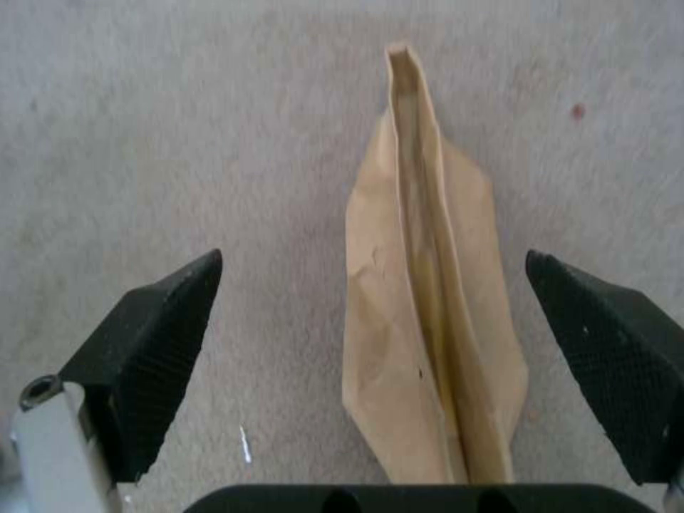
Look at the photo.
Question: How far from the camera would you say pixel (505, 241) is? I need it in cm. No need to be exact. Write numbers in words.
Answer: Twenty-two centimetres

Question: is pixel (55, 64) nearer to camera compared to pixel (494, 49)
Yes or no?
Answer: No

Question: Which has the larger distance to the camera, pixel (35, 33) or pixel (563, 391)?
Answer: Pixel (35, 33)

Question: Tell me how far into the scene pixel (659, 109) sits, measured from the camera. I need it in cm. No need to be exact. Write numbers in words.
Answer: Twenty-two centimetres

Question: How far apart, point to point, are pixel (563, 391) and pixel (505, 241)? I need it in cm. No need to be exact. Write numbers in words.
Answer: Seven centimetres

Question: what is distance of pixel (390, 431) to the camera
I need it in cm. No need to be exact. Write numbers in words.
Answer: Eighteen centimetres

